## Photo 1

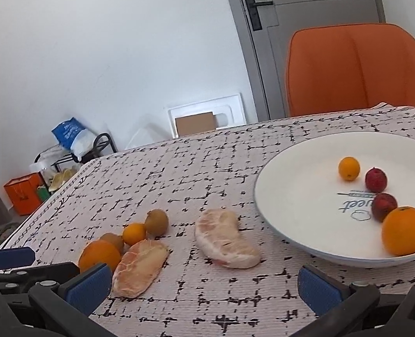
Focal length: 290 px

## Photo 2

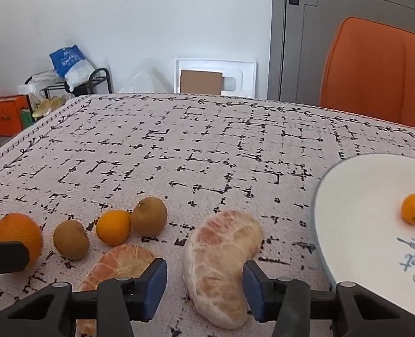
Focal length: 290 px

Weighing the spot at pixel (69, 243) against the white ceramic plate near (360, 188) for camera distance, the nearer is the spot at pixel (69, 243).
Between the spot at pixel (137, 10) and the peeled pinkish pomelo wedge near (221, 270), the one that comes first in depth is the peeled pinkish pomelo wedge near (221, 270).
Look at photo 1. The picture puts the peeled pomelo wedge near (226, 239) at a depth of 9.6in.
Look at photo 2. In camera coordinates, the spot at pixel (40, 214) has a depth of 8.5in.
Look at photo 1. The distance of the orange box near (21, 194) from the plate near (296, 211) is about 102.3in.
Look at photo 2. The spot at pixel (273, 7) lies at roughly 52.9in from the camera.
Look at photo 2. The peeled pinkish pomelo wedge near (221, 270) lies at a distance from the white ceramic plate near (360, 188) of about 5.4in.
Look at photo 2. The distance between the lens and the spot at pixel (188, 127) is 13.7in.
